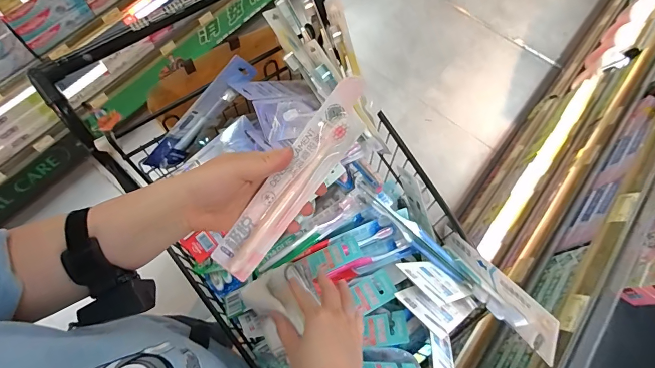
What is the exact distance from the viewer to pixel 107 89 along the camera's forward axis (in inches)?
56.20

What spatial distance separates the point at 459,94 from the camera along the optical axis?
1.98 meters

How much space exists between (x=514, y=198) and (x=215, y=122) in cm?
99.5

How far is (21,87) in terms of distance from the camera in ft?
3.78

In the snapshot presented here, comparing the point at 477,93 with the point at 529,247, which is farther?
the point at 477,93

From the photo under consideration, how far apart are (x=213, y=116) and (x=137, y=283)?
33.9 centimetres

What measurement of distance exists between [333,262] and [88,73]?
135.8cm

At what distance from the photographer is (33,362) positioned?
0.753 ft

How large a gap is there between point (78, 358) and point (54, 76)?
1.400ft

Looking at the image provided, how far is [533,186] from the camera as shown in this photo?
1.20 meters

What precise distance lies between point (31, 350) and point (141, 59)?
149.6cm

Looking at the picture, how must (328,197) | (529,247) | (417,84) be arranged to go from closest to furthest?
(328,197)
(529,247)
(417,84)

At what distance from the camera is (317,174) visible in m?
0.35

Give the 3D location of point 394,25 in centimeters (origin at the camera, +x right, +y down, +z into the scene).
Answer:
(37.3, -90.5, 212.0)

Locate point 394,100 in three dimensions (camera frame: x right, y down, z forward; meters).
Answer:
(0.337, -0.433, 1.923)

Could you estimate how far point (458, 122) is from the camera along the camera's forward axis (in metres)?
1.91

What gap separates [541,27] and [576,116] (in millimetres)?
1183

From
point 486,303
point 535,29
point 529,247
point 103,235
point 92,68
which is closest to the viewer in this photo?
point 103,235

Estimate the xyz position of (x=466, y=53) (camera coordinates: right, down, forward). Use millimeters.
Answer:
(766, -734, 2120)

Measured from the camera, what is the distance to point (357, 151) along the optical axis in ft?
2.09

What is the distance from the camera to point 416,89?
1.97 metres

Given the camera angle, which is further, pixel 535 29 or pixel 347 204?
pixel 535 29

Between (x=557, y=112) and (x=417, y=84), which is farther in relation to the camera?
(x=417, y=84)
